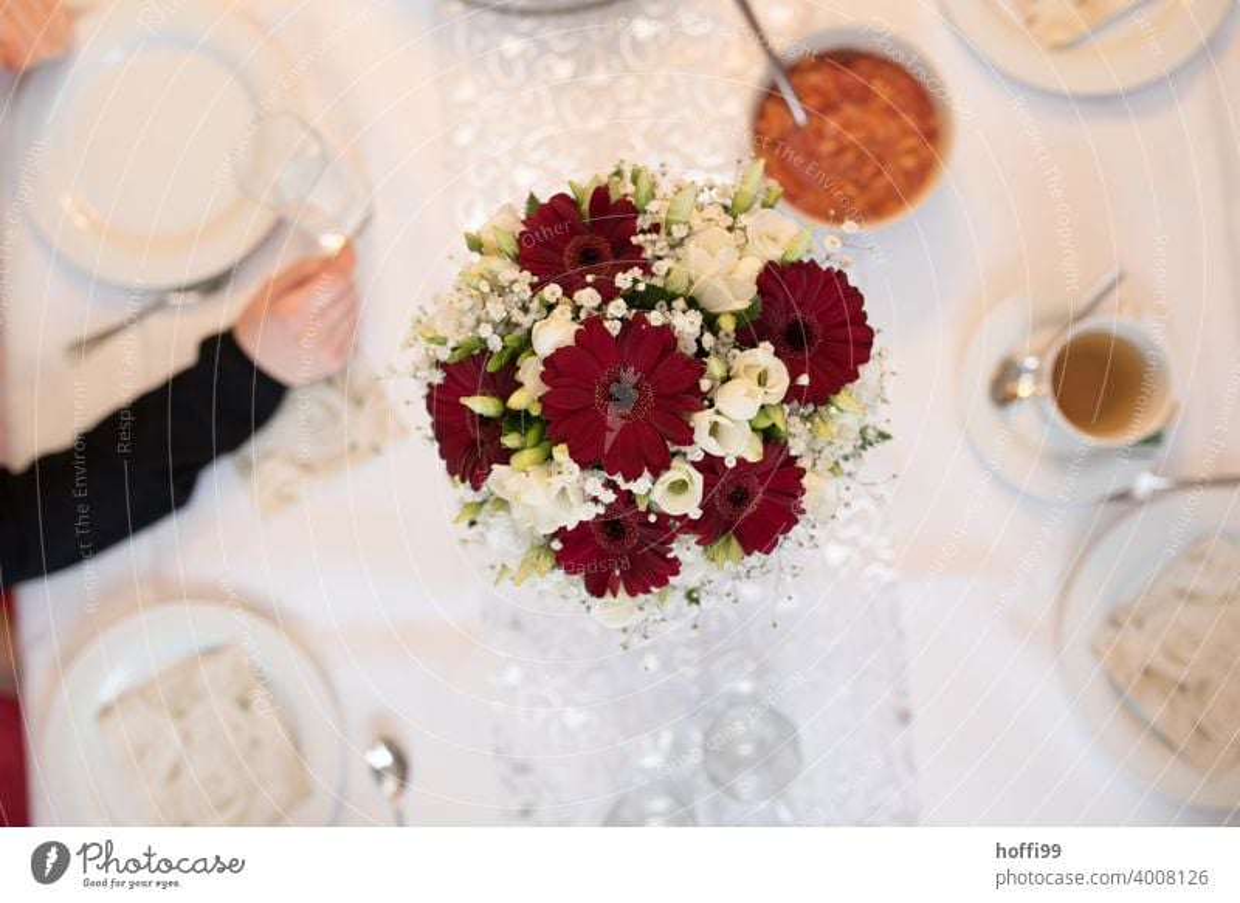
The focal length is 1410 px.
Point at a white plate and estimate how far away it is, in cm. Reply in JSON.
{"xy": [149, 657], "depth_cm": 95.0}
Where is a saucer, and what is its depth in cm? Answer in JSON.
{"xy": [1031, 425], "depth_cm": 92.8}
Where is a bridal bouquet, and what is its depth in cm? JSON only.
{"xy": [648, 386], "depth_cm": 72.6}
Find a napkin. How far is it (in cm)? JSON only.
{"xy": [206, 744], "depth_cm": 96.8}
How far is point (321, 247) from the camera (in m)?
0.962
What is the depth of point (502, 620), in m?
0.967
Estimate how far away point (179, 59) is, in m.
0.973
